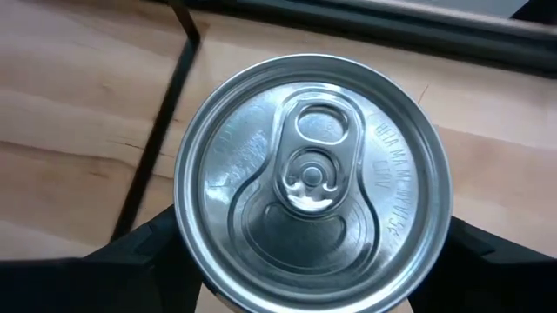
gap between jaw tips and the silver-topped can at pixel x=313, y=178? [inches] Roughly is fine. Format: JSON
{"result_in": 2}
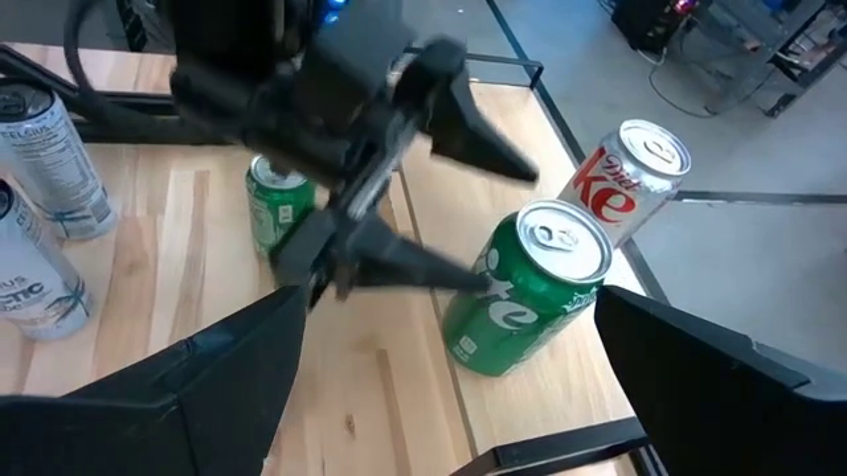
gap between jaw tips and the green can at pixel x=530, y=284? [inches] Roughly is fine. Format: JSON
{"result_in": 4}
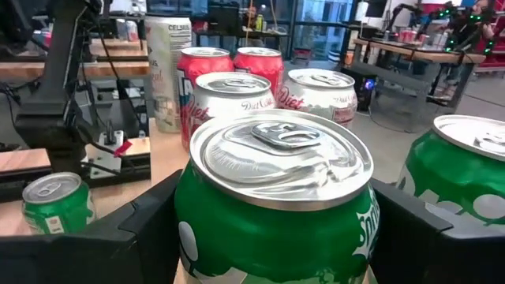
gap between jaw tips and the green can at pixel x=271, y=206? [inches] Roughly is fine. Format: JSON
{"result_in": 2}
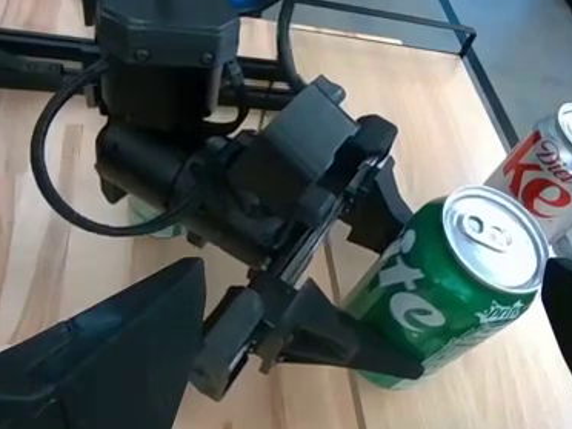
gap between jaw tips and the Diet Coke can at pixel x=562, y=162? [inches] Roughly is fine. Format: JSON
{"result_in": 9}
